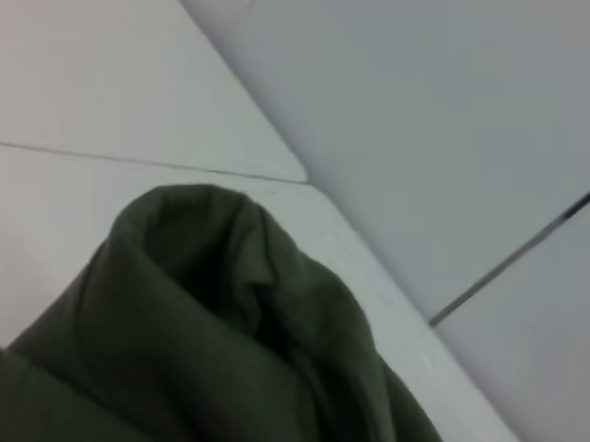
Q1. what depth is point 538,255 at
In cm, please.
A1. about 66 cm

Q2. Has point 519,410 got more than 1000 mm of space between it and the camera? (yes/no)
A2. no

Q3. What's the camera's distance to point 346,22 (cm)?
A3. about 74 cm

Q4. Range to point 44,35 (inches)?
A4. about 21 in

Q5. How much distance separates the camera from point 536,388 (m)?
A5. about 0.66 m

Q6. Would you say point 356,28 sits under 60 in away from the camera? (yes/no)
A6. yes

